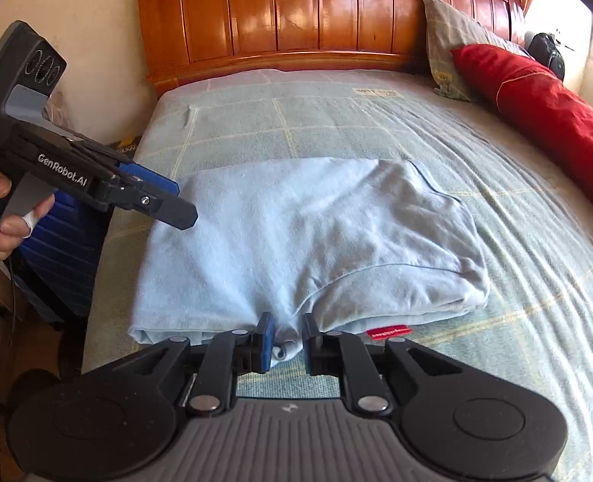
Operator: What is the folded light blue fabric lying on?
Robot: The folded light blue fabric is lying on the bed.
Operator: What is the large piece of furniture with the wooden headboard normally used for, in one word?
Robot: Sleeping
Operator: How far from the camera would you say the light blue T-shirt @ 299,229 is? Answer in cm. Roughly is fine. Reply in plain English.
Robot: That's 23 cm.
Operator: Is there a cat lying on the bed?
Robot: No, there is no cat.
